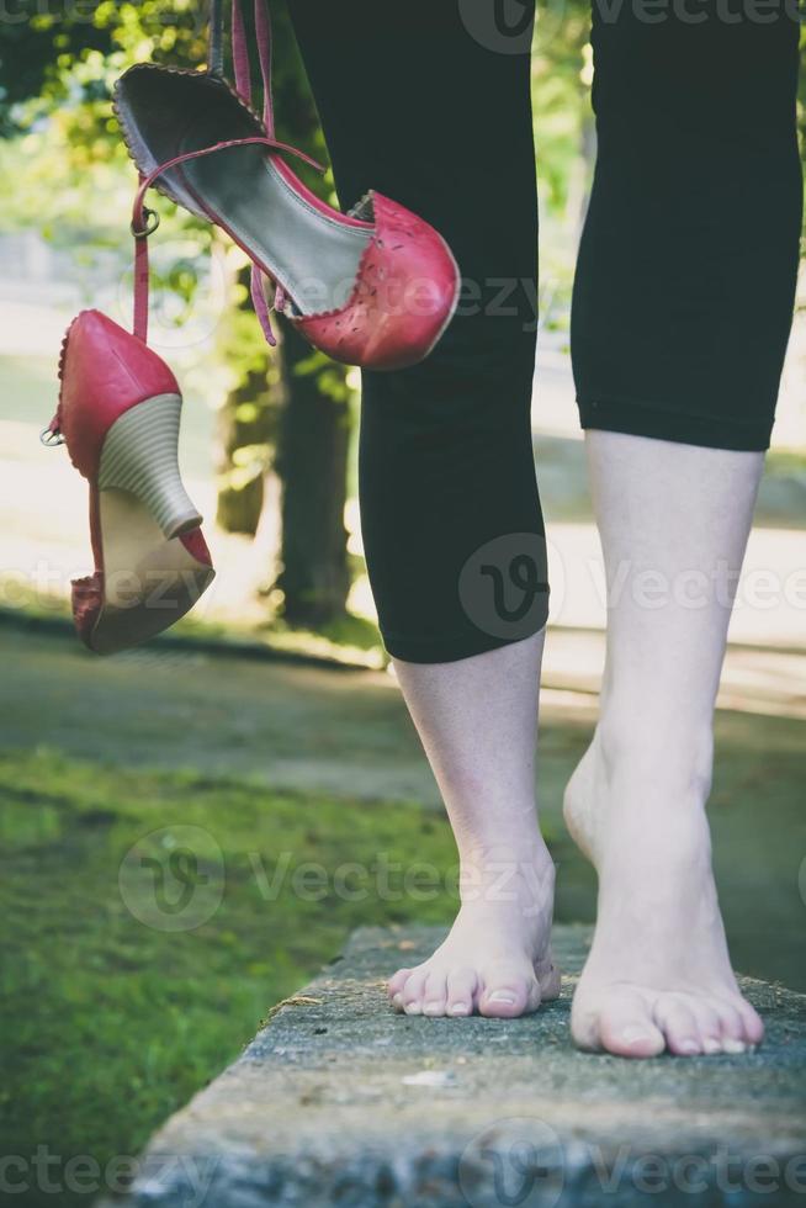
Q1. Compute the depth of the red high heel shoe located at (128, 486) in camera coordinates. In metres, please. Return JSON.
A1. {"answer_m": 1.33}

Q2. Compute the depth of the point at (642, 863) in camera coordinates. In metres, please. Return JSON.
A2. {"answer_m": 1.25}

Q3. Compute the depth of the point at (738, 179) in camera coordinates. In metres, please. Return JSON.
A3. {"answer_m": 1.27}

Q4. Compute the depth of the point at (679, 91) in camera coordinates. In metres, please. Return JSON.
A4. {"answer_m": 1.27}

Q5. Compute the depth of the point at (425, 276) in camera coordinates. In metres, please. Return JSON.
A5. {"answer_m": 1.29}

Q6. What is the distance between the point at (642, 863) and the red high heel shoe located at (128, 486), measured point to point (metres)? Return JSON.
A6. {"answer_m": 0.36}

